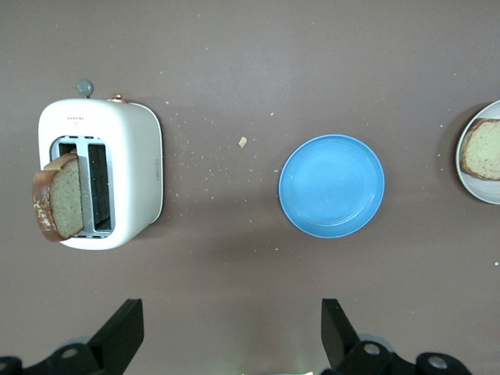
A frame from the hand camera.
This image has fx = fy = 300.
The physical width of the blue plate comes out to 19.7 centimeters.
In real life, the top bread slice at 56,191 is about 10.7 centimeters long.
